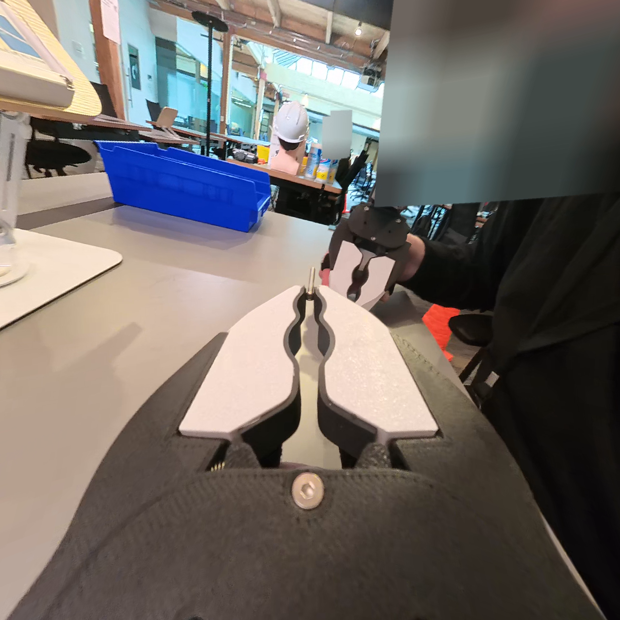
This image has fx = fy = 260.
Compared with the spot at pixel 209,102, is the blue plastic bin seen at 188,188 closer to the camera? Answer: Yes.
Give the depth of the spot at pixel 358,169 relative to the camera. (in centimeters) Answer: 222.7 centimeters.
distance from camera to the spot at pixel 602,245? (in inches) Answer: 8.5 inches.
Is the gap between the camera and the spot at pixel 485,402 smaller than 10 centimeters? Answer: No.
